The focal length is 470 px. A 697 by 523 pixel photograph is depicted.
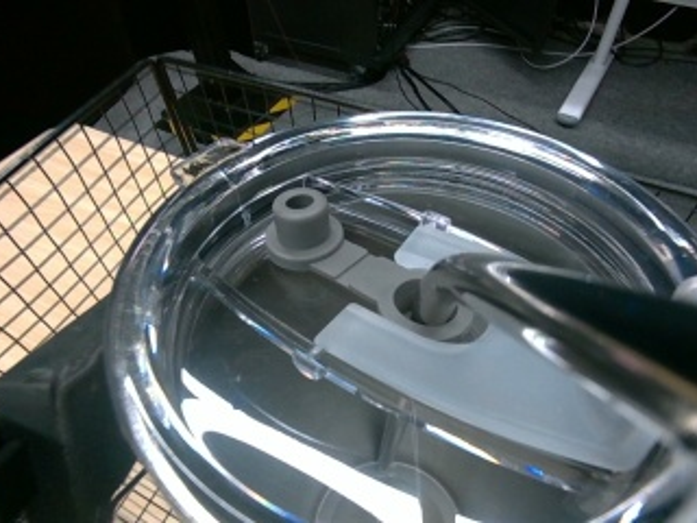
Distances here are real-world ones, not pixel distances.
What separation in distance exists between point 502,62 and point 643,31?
468mm

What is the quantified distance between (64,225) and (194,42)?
116.3 centimetres

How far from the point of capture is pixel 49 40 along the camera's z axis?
1105 millimetres

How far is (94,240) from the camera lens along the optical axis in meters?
0.370

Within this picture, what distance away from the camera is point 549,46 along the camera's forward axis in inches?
67.87

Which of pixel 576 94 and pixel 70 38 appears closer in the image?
pixel 70 38

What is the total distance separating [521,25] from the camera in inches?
61.91

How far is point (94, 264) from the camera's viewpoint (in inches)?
14.07

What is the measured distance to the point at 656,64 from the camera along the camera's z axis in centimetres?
164.3

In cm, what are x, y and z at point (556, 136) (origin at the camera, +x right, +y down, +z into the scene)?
(63.2, -38.0, 141.2)

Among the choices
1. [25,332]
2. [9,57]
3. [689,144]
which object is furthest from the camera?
[689,144]

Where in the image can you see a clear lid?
[414, 327]

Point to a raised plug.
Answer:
[299, 219]

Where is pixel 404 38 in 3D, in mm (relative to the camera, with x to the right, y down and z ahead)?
(192, -767, 1616)

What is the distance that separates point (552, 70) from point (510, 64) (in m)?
0.144

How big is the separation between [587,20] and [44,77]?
5.724 feet

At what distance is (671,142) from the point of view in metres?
1.374

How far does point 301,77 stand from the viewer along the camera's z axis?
1618 mm

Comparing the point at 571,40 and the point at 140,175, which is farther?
the point at 571,40
